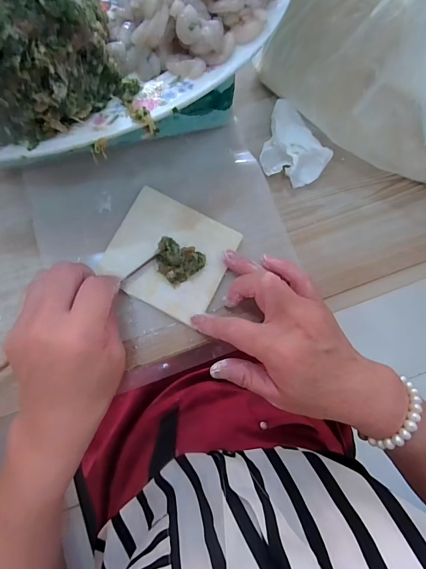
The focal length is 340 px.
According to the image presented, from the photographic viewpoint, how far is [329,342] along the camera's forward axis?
25.5 centimetres

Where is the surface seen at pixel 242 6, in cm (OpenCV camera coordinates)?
(1.9, -17.7, 21.5)

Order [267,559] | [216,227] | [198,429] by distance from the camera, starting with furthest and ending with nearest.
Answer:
[198,429], [216,227], [267,559]

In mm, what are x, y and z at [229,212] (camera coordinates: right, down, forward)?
(15, -64, 301)

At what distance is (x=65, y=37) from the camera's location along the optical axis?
18.4 cm

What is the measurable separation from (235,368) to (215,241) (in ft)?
0.359

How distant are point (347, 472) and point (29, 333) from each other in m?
0.255

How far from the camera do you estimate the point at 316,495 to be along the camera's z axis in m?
0.257

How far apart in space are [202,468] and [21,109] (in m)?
0.293

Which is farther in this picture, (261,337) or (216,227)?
(216,227)

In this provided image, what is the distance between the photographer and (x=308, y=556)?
20.7cm

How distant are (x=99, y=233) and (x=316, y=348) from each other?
204 millimetres

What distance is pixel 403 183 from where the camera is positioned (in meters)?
0.314

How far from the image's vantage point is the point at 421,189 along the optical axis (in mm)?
316

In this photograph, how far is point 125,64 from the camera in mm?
233

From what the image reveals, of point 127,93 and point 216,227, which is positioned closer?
point 127,93

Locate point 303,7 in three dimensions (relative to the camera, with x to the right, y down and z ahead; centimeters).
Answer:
(6.5, -19.7, 24.0)

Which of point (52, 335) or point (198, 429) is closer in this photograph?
point (52, 335)

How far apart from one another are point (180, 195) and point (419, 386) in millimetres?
1313

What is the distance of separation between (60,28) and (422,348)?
140.9cm

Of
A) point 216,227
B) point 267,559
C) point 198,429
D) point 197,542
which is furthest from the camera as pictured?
point 198,429

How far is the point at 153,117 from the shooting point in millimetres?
205

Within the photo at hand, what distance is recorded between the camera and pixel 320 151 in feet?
0.959
